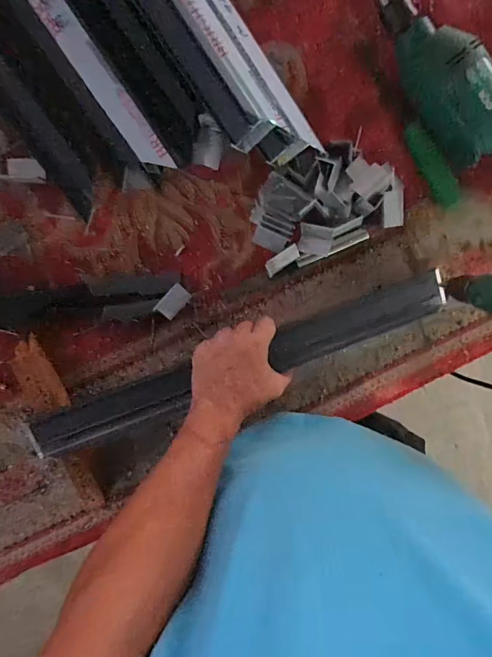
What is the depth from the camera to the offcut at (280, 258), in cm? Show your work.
Opposite edges: (266, 271), (298, 249)
True span parallel to the image plane ≈ 4.8 cm
Apparent span = √((298 − 266)² + (271 − 249)²) = 39 px
Focal length ≈ 410 px
Distance = focal length × true span / apparent span = 410 × 4.8 / 39 = 50.5 cm
